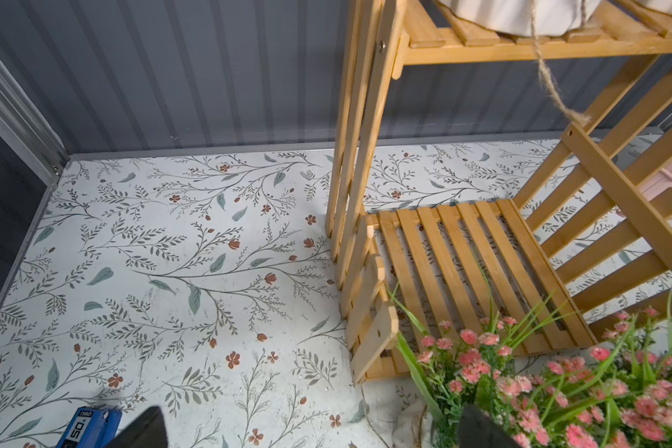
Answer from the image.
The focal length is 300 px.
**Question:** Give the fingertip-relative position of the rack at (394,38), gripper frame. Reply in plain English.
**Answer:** The displacement from the fingertips to the rack at (394,38) in the end-effector frame is 1.7 inches right, 4.3 inches up and 4.9 inches forward.

